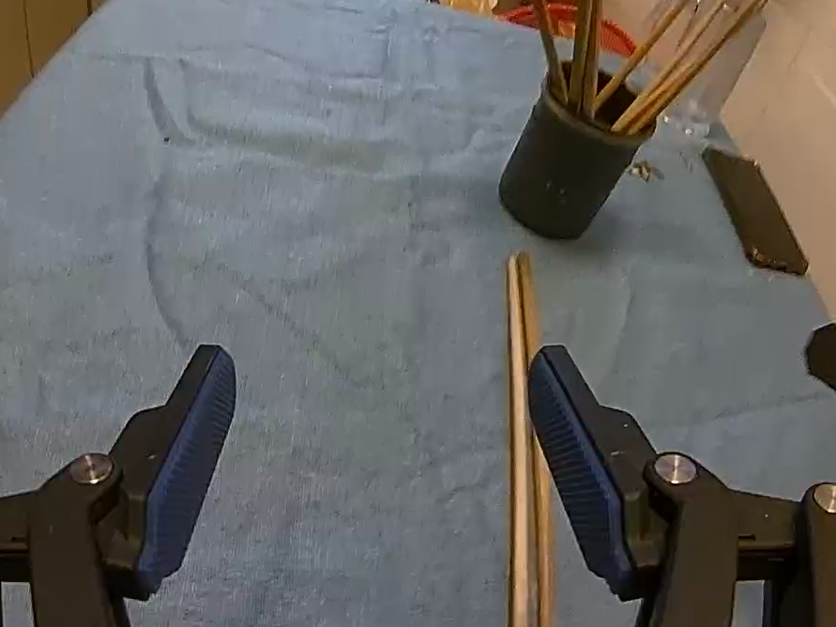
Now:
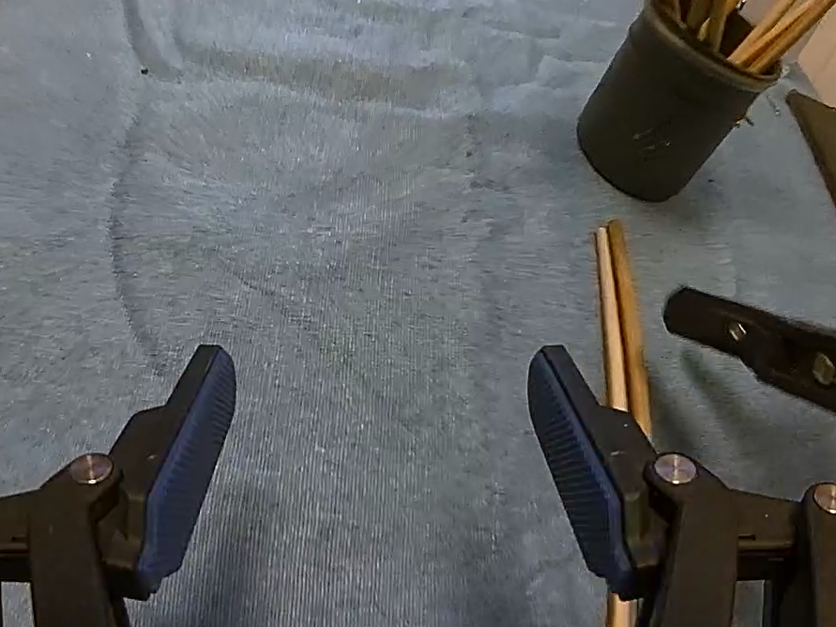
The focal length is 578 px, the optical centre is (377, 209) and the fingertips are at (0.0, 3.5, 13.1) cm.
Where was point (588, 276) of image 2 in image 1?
[499, 294]
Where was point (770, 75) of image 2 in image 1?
[645, 136]
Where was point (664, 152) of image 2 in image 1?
[564, 201]
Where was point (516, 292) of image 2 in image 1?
[443, 304]
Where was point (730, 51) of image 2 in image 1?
[614, 119]
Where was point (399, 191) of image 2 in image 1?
[356, 230]
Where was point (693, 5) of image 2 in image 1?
[571, 86]
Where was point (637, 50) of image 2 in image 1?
[538, 123]
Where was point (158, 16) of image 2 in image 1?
[173, 96]
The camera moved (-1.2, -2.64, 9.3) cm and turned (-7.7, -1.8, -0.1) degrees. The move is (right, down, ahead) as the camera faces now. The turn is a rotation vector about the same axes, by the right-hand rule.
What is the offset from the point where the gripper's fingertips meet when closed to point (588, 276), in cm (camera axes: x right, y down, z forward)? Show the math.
Match in image 1: (499, 294)
Lens distortion: too large to triangulate
Estimated depth ~ 25.2 cm
Right of the camera ~ 9.7 cm
Down from the camera ~ 3.1 cm
Offset = (right, down, depth) - fingertips = (9.7, 3.1, 25.2) - (0.0, 3.5, 13.1) = (9.7, -0.4, 12.1) cm
Would closing now pinch that exact spot? no
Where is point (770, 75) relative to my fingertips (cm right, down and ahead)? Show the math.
Match in image 1: (645, 136)
Lens distortion: too large to triangulate
Estimated depth ~ 23.5 cm
Right of the camera ~ 19.8 cm
Down from the camera ~ -6.7 cm
Offset = (right, down, depth) - fingertips = (19.8, -6.7, 23.5) - (0.0, 3.5, 13.1) = (19.8, -10.2, 10.4) cm
Would closing now pinch that exact spot? no
